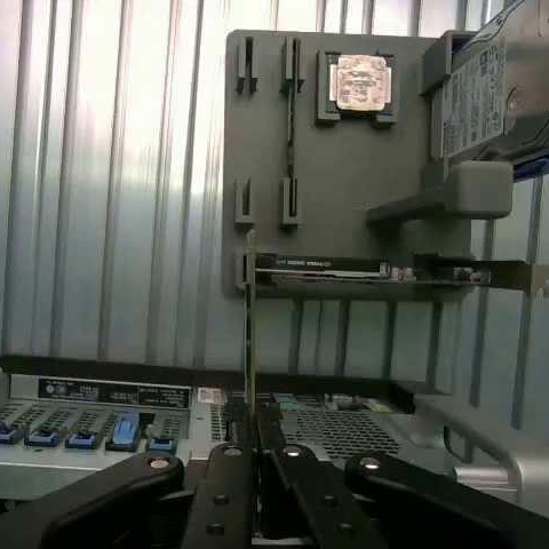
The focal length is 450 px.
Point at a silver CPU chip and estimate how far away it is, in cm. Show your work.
Pixel: (359, 77)
Opposite edges: (330, 81), (389, 84)
Apparent size = √((389 − 330)² + (84 − 81)²) = 59 px
Real size ≈ 4.7 cm
Depth = focal length × real size / apparent size = 450 × 4.7 / 59 = 35.8 cm
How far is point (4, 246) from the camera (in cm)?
35.7
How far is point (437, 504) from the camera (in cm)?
8.5
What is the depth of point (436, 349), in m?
0.377
